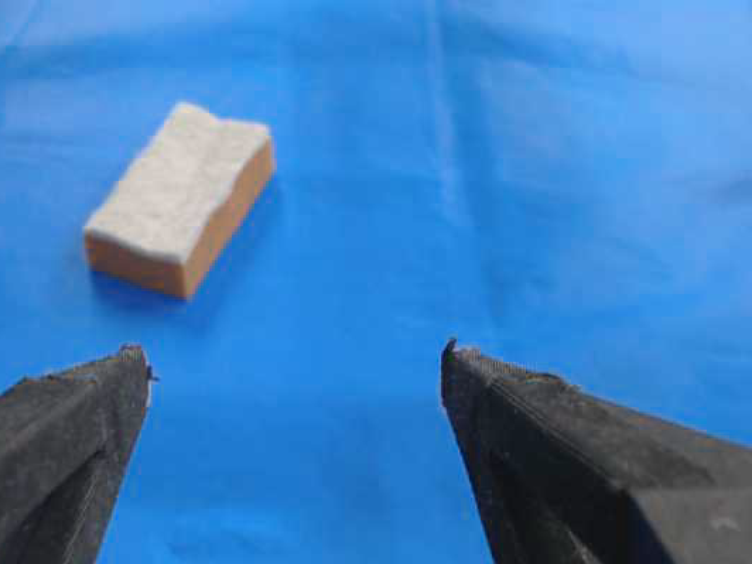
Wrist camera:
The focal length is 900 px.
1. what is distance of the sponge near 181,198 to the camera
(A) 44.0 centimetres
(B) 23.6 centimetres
A
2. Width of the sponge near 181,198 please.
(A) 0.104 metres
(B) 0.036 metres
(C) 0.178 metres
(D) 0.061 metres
D
